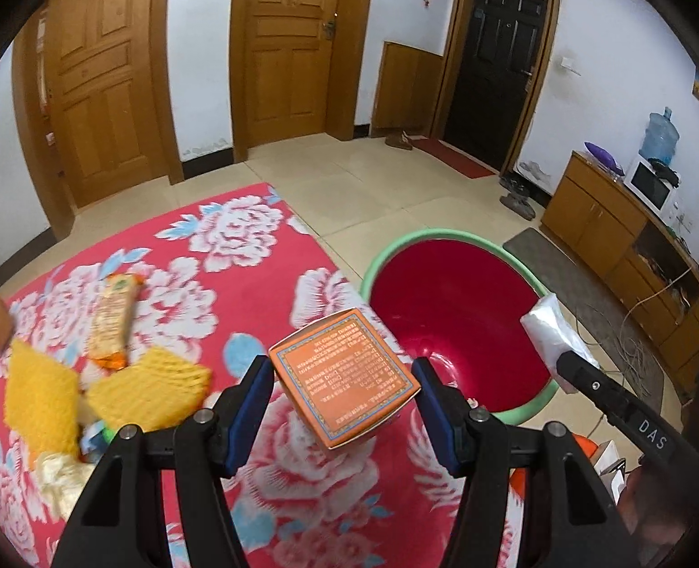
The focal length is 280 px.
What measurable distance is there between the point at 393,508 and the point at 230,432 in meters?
0.130

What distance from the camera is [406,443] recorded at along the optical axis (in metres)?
0.161

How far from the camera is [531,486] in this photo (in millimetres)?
51

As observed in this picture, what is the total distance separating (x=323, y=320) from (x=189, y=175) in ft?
5.924

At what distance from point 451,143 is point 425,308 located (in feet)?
8.628

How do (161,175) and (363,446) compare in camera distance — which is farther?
(161,175)

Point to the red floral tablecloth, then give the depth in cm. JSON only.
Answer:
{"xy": [258, 280], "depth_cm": 24.4}

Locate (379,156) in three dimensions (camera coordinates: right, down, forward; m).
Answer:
(0.223, -0.924, 1.863)

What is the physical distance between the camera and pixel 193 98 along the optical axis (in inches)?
44.33

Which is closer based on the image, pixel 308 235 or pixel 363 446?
pixel 363 446

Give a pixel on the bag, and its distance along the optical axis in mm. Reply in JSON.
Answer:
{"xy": [552, 334], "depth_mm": 151}

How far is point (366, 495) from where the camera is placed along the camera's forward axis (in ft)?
0.444

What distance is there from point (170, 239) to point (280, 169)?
1.489m

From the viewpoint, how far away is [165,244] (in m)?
0.266

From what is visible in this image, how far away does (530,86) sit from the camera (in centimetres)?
139.9

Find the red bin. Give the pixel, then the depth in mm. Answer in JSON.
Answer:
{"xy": [457, 325], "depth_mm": 435}

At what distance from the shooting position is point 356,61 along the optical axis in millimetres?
1537

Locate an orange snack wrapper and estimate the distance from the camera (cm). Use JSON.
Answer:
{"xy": [112, 321], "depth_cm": 16.9}

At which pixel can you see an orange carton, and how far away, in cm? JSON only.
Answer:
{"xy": [344, 375], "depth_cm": 10.2}

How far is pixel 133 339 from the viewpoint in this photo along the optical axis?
18.3 centimetres

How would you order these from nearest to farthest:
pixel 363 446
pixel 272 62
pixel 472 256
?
pixel 363 446 → pixel 472 256 → pixel 272 62

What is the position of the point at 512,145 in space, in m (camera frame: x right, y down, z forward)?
(1.348, -1.151, 1.792)
